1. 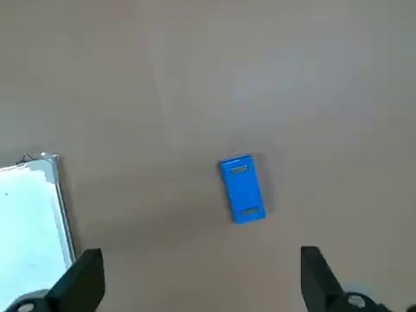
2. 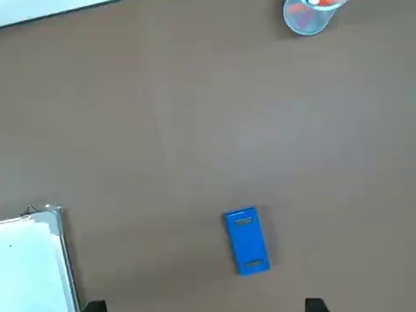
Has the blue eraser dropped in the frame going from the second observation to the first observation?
No.
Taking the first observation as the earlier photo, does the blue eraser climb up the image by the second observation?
No.
